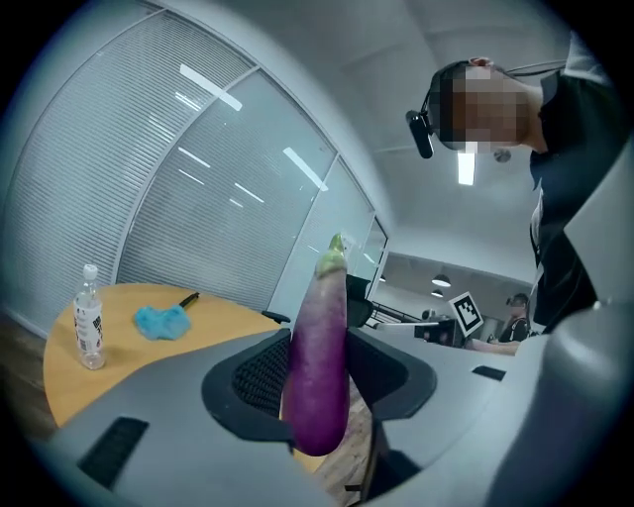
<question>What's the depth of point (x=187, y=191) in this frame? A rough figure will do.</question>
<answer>2 feet.</answer>
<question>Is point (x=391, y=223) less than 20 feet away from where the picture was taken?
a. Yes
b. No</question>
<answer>a</answer>
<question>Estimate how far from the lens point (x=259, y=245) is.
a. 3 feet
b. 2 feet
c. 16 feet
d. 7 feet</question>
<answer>a</answer>
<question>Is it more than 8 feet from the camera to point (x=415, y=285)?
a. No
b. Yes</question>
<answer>b</answer>
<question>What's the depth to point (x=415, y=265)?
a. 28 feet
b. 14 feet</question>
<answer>b</answer>
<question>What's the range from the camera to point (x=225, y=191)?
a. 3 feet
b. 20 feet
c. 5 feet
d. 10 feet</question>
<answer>a</answer>
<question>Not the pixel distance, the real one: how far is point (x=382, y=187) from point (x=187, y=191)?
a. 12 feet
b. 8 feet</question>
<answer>b</answer>
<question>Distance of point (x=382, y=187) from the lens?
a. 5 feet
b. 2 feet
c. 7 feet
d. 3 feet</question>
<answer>c</answer>
